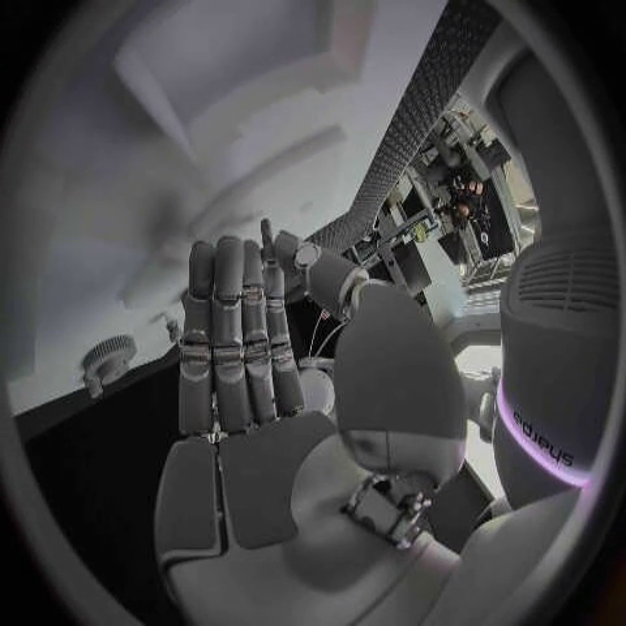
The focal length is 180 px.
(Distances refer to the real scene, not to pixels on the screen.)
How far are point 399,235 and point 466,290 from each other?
2977 mm

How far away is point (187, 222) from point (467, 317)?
13.789ft

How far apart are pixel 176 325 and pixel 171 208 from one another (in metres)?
0.132

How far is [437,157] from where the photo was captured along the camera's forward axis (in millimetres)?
1448

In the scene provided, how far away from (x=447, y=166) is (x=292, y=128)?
2442mm

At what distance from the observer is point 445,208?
5.827 feet

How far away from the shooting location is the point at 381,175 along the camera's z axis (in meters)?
0.206

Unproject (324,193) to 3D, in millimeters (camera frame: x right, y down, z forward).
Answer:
(15, -92, 155)

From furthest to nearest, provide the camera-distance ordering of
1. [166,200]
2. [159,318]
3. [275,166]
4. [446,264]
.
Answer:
[446,264]
[159,318]
[275,166]
[166,200]

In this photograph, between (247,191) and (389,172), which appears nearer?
(247,191)

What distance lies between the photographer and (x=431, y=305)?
10.149 feet

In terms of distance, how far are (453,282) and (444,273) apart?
257 mm

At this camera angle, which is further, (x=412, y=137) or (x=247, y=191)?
(x=412, y=137)

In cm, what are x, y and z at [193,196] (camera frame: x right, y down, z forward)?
(-5.6, -4.6, 6.8)

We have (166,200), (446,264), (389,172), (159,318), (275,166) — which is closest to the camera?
(166,200)

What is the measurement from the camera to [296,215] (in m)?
0.161

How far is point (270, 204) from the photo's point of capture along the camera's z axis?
0.118 m

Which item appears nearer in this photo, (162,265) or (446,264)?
(162,265)

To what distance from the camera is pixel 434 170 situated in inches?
59.50

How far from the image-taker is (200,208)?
0.077 meters

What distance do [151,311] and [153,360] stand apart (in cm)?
20.4

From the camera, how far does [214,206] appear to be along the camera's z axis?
0.085 meters

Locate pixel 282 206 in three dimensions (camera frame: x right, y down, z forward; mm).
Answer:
(-21, -69, 132)
